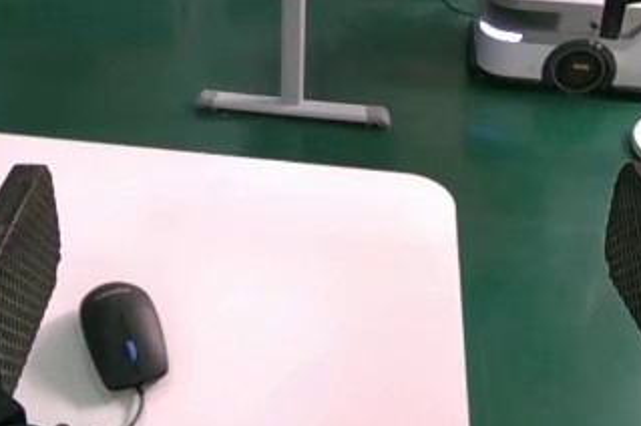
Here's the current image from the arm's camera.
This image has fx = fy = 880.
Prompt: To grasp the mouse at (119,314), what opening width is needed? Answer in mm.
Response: 54 mm

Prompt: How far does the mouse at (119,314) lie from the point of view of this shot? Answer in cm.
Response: 64.5 cm

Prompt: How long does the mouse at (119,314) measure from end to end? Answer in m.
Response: 0.080 m

